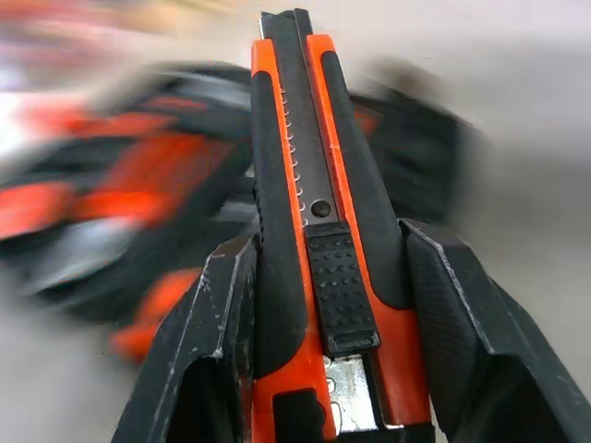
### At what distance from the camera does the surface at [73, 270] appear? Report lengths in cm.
18.8 cm

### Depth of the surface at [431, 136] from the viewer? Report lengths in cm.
25.0 cm

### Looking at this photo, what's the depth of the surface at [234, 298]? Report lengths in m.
0.068 m

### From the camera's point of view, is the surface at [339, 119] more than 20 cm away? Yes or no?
no

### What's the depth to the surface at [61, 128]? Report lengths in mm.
274 mm

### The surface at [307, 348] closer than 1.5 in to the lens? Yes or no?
no

